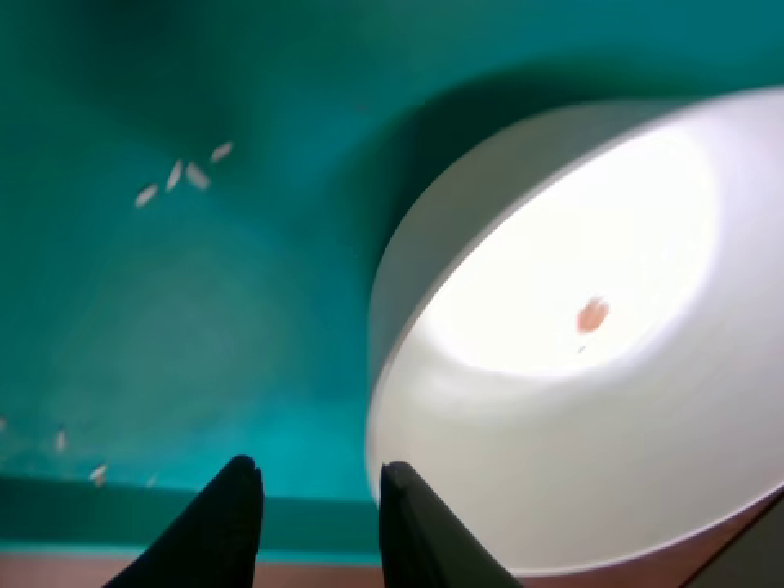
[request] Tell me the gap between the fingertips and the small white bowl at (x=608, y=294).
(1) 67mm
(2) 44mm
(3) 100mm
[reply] 3
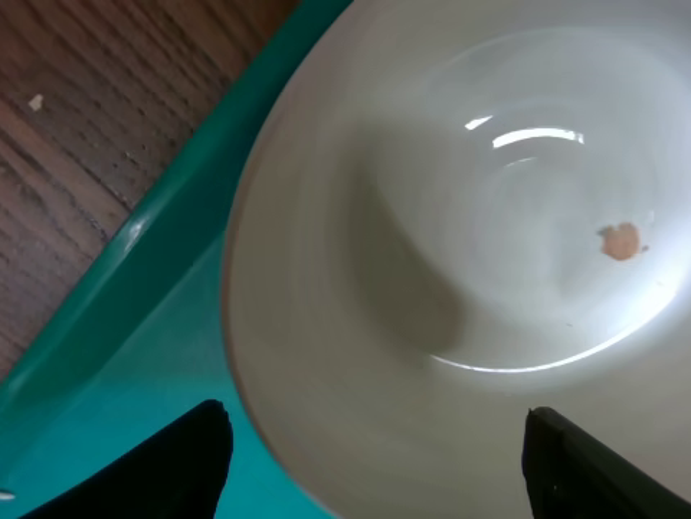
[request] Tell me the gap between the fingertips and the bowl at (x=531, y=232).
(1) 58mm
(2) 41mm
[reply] 1
